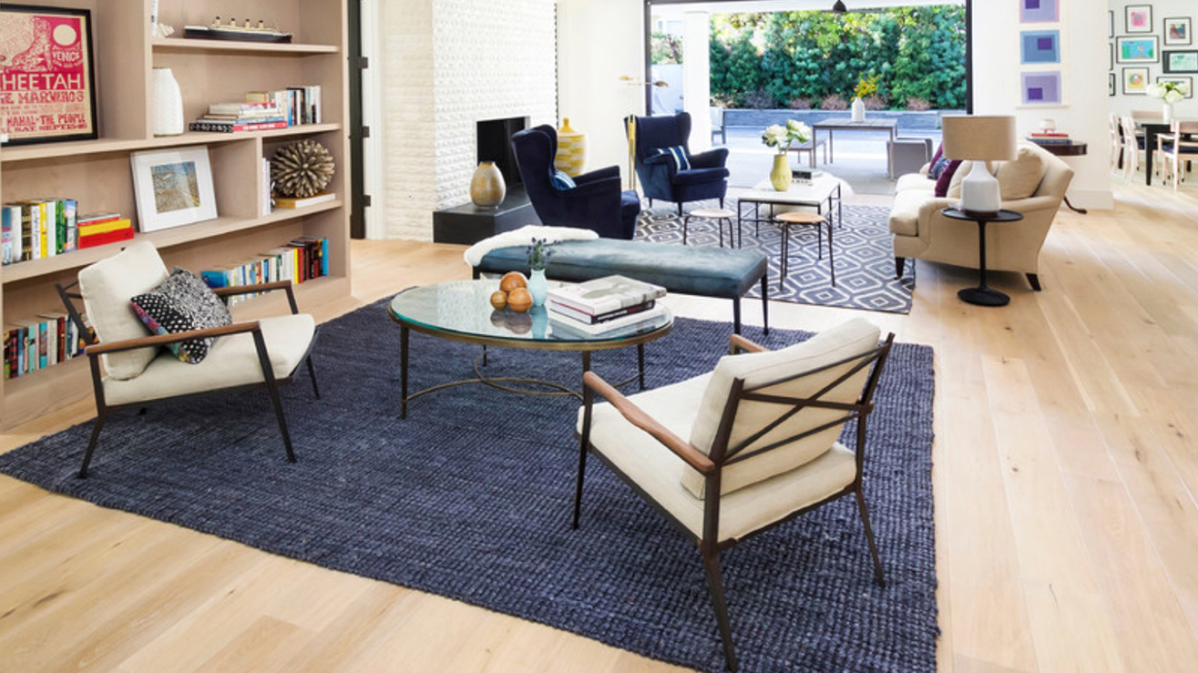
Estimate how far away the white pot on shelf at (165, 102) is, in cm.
437.1
